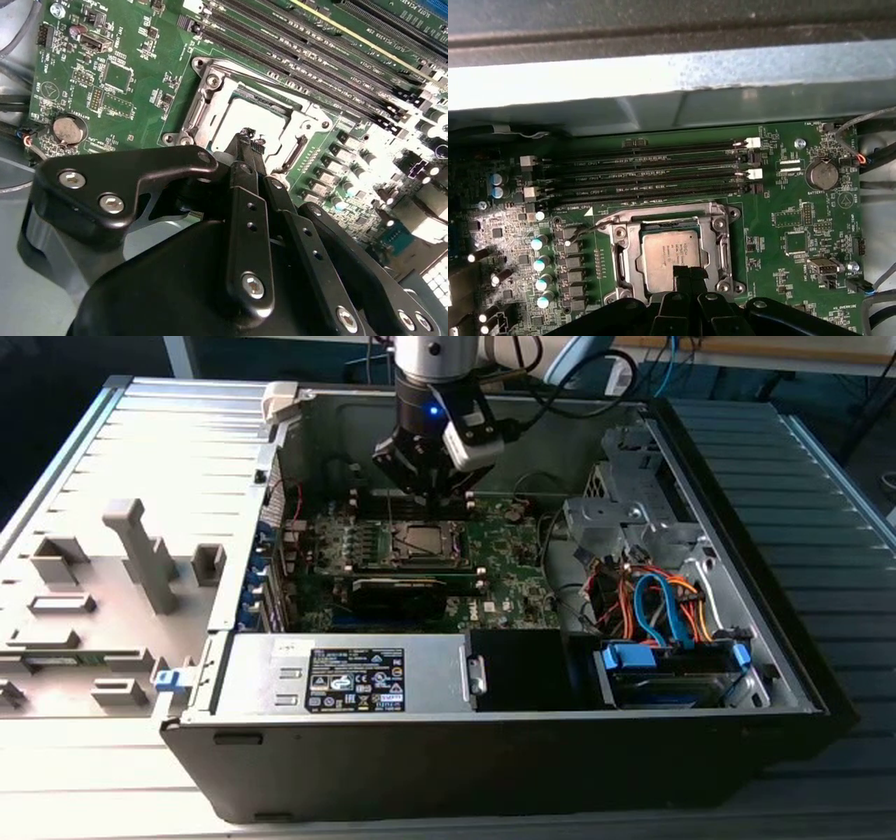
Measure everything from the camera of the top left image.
[request] Is the separation between the cpu cover at (209, 98) and the camera under 410 millimetres?
[reply] Yep.
[request] Compare the depth of the point at (21, 151) and the point at (361, 252); which is closer to the camera?
[reply] point at (361, 252)
[request] Could you estimate how far the coin battery at (67, 128) is from the camera, in millimeters? Just the number.
[reply] 190
[request] Compute the depth of the point at (229, 292) in camera coordinates. Report lengths in millimeters. Just the number.
[reply] 63
[request] camera to the point at (239, 100) distance pls
Report lengths in millimeters. Just the number.
[reply] 176
[request] What's the distance from my viewpoint to the point at (91, 118), in millimeters? Just the number.
[reply] 192
